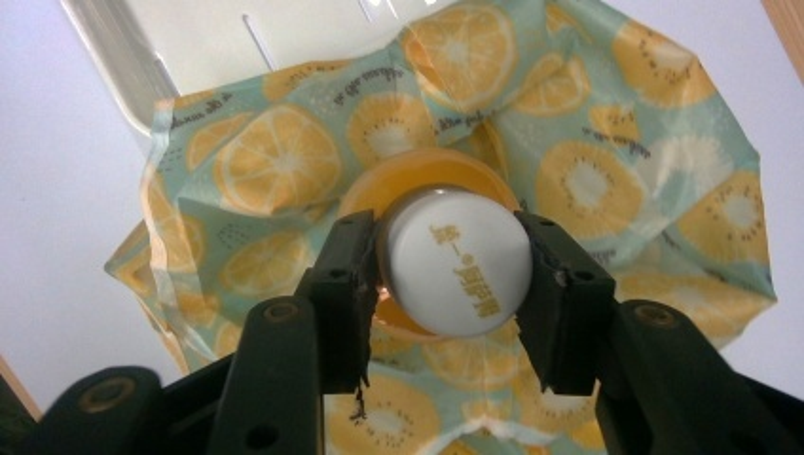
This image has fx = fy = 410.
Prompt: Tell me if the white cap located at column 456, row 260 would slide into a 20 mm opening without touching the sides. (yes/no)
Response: no

